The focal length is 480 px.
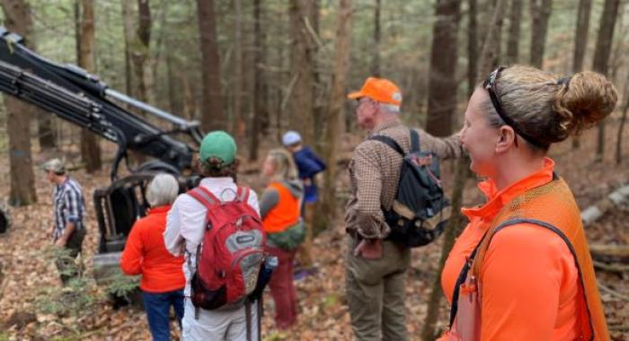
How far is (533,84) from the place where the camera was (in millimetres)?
1563

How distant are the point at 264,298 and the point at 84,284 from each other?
9.82 feet

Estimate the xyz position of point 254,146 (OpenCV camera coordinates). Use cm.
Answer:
(-254, -101, 2039)

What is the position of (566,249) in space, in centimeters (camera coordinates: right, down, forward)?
(76, 24, 145)

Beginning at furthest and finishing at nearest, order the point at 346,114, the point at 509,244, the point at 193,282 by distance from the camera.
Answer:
1. the point at 346,114
2. the point at 193,282
3. the point at 509,244

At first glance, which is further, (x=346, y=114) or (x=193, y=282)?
(x=346, y=114)

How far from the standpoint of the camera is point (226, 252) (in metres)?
3.36

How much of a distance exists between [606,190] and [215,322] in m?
9.48

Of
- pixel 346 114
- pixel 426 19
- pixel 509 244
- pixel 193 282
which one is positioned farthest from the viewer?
pixel 346 114

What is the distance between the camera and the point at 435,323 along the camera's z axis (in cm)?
482

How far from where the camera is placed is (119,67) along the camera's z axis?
87.1 feet

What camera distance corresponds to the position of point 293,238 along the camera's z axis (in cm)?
634

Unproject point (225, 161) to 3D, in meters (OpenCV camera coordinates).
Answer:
(-0.66, -0.07, 3.56)

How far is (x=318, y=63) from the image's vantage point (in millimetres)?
16297

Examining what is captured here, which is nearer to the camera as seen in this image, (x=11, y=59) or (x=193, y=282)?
(x=193, y=282)

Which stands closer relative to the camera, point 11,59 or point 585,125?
point 585,125

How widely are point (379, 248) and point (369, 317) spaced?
2.30 ft

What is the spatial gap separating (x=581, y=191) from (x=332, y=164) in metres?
5.72

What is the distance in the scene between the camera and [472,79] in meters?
12.3

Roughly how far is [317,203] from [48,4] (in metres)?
10.4

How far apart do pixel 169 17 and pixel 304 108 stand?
15501 mm

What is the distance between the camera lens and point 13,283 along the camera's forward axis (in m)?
7.45

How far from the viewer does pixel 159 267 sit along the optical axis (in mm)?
4422
